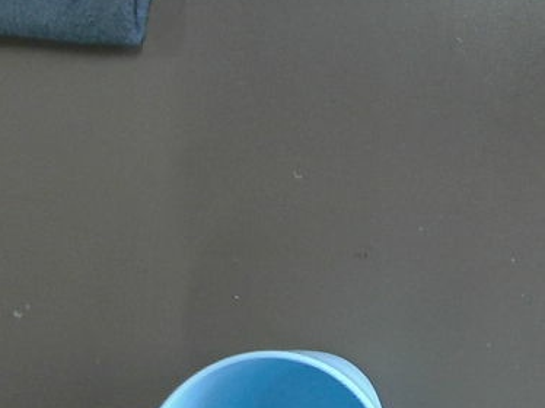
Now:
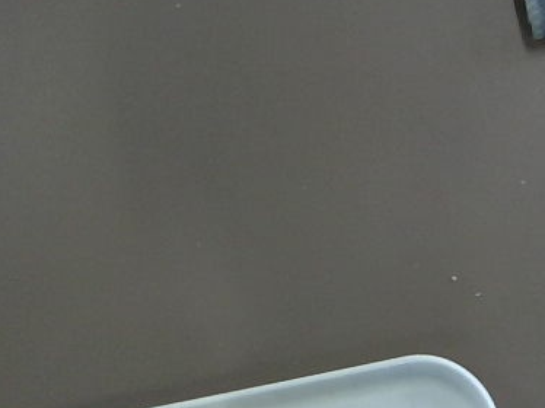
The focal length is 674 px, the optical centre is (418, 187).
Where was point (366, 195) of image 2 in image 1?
out of view
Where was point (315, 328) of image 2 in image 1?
out of view
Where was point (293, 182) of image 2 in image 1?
out of view
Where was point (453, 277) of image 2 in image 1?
out of view
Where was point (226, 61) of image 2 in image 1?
out of view
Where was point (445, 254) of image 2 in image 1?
out of view
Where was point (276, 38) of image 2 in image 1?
out of view
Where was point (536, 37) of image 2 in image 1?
out of view
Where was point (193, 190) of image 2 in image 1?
out of view
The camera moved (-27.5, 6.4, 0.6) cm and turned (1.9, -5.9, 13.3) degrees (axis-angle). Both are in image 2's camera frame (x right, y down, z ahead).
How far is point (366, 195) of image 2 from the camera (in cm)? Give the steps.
Match in image 1: out of view, so can't triangulate
Depth by eye ≈ 32.4 cm
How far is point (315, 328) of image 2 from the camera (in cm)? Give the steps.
Match in image 1: out of view, so can't triangulate
Depth by eye ≈ 31.8 cm
